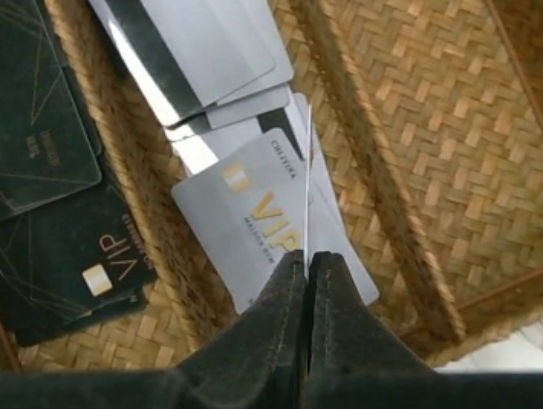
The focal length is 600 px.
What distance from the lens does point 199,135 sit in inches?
10.23

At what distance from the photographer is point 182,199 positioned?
0.846 ft

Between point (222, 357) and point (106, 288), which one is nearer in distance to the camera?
point (222, 357)

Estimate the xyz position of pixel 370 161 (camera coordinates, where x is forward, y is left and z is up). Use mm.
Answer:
(236, -40, 17)

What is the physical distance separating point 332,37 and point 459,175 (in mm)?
93

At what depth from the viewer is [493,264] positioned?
257 mm

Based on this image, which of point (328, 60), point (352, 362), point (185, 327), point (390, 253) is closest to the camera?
point (352, 362)

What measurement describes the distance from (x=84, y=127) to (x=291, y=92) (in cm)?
8.7

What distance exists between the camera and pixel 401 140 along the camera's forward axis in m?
0.261

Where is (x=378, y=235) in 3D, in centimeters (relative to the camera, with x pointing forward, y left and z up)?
(25.9, -4.7, -1.3)

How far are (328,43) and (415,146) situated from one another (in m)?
0.065

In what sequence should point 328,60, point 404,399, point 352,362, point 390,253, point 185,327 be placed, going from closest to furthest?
point 404,399 < point 352,362 < point 185,327 < point 328,60 < point 390,253

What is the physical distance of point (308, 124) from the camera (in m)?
0.258

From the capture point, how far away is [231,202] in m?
0.258

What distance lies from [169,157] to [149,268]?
4.8 centimetres

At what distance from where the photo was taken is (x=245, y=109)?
0.848 feet

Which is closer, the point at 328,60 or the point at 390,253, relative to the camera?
the point at 328,60

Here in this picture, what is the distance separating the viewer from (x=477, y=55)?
0.854 ft

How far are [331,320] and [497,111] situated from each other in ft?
0.642

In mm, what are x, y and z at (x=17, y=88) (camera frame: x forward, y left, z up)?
(257, 103, 48)

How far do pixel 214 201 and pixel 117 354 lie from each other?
2.97 inches

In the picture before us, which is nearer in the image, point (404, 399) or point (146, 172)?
point (404, 399)

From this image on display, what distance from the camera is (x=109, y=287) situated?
0.258 metres
